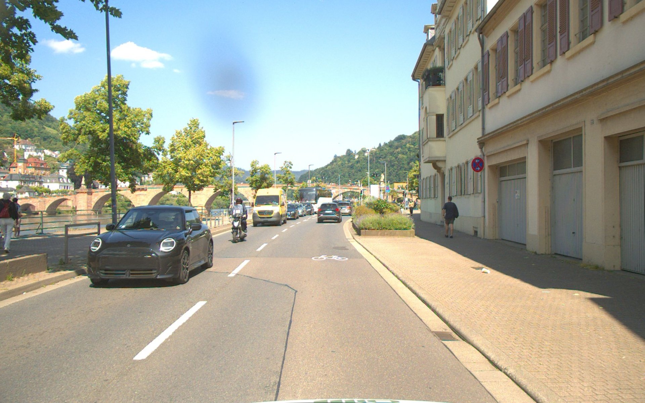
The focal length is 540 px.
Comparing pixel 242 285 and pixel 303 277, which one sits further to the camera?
pixel 303 277

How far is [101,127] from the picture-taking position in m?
29.9

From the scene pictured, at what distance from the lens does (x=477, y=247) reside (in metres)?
18.0

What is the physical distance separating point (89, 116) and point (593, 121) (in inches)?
1016

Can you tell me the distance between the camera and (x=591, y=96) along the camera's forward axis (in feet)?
39.5

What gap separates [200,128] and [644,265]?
37390 millimetres

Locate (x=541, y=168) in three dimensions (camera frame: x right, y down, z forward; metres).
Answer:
(6.15, -0.81, 15.61)

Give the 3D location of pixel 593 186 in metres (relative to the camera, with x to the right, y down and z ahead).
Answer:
(6.06, -0.25, 12.39)

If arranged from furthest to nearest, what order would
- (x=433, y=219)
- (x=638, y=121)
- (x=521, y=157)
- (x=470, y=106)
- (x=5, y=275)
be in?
(x=433, y=219), (x=470, y=106), (x=521, y=157), (x=638, y=121), (x=5, y=275)

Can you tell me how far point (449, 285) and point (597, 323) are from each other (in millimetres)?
3320

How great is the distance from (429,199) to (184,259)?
30.2 metres

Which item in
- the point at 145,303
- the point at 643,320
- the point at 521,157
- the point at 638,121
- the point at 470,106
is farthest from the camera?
the point at 470,106

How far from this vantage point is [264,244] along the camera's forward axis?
1921 centimetres

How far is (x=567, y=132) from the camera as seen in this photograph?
45.2 feet

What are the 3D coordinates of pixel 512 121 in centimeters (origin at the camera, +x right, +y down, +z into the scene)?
(620, -245, 1819)

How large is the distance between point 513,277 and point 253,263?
615 cm

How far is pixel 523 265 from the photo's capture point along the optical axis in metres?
13.1

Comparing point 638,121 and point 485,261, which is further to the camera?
point 485,261

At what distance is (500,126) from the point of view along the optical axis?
19.5 metres

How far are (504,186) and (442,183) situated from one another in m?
13.1

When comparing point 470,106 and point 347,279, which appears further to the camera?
point 470,106

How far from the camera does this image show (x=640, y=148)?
11.0m

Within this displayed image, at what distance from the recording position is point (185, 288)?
9455 millimetres
